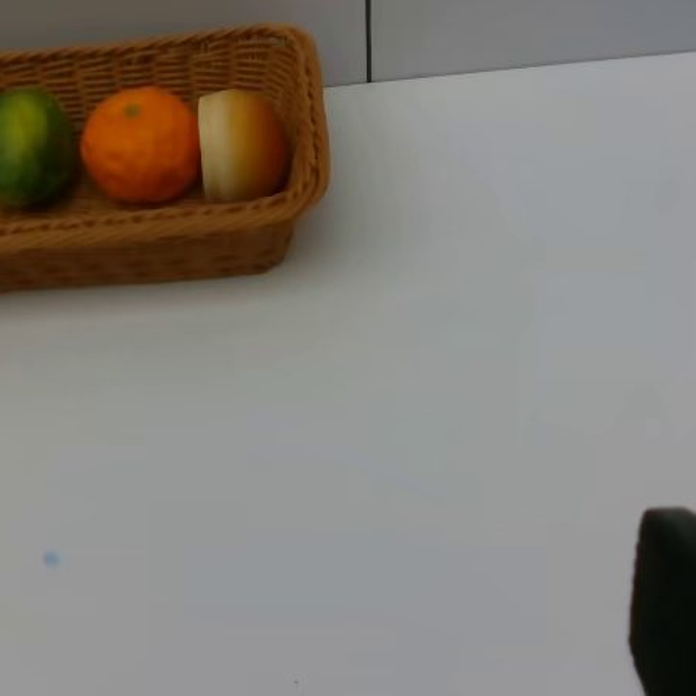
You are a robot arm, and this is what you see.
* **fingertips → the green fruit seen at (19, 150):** 41.5 centimetres
